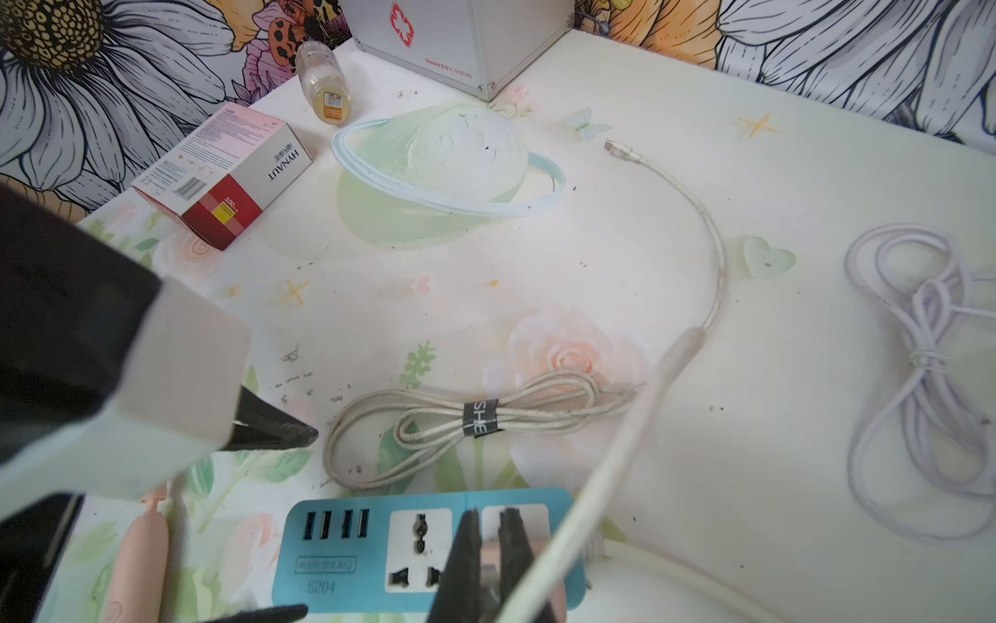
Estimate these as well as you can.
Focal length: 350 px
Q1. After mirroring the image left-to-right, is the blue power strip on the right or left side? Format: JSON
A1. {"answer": "right"}

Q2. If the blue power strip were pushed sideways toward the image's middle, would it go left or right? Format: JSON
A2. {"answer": "right"}

